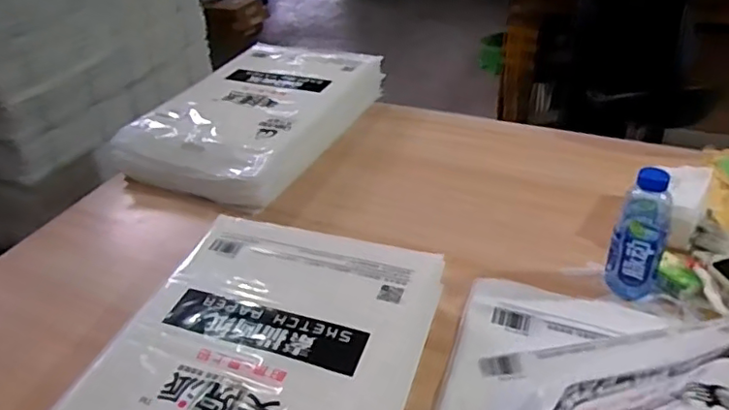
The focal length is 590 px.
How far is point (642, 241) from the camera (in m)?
0.825
